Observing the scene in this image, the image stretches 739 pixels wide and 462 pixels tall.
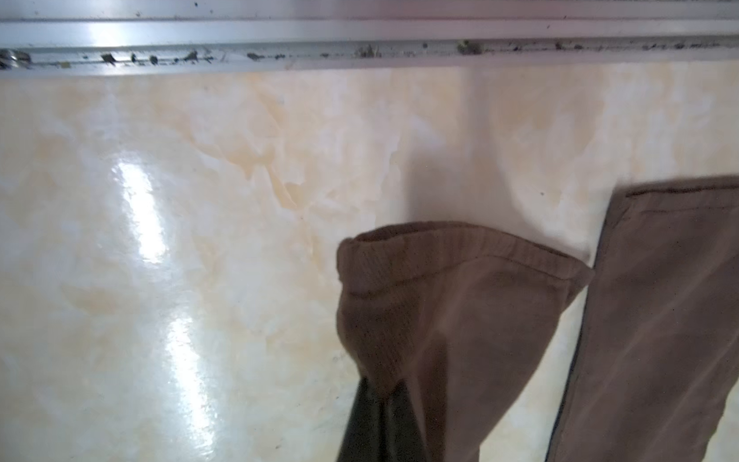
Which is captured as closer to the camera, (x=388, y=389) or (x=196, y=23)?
(x=388, y=389)

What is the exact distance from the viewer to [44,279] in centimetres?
14.4

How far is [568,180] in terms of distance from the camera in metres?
0.189

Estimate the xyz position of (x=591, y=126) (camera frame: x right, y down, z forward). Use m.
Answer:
(0.140, -0.062, 0.183)

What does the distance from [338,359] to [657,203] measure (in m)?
0.243

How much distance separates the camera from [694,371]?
0.874 ft

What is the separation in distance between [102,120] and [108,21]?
57 mm

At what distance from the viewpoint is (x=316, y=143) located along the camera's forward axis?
15.3 cm

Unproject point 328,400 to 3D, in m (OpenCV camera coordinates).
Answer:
(-0.025, 0.100, 0.193)

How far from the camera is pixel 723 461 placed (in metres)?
0.320

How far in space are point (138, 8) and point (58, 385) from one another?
0.602ft

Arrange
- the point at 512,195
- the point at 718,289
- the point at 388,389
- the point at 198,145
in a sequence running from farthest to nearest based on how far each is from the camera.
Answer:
the point at 718,289, the point at 512,195, the point at 198,145, the point at 388,389

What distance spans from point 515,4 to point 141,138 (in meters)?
0.237

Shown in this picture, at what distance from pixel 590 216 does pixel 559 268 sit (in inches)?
1.59

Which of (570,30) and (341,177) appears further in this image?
(570,30)

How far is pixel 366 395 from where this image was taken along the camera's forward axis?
8.4cm

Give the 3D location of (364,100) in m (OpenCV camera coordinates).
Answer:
(-0.002, -0.063, 0.152)

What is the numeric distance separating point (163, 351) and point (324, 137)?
0.135 metres

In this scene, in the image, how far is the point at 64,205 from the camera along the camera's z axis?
0.454 ft

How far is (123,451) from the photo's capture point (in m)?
0.173

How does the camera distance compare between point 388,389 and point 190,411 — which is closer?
point 388,389

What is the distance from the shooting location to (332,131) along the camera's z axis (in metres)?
0.153

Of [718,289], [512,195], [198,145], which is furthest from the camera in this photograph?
[718,289]
